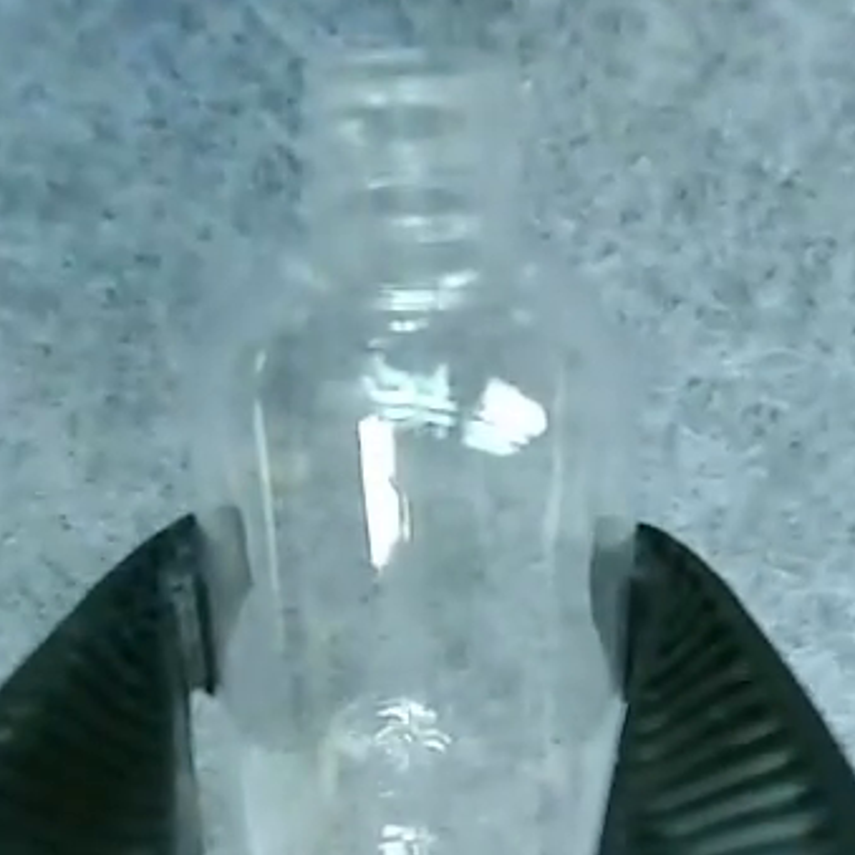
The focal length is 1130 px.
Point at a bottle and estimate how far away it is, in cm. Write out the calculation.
Location: (414, 442)
Edge pixels: (205, 498), (626, 498)
Apparent size = 626 - 205 = 421 px
True size ~ 5.5 cm
Depth = focal length * true size / apparent size = 1130 * 5.5 / 421 = 14.8 cm
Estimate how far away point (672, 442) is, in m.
0.15
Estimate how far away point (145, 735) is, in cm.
9.2
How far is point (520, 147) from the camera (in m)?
0.14
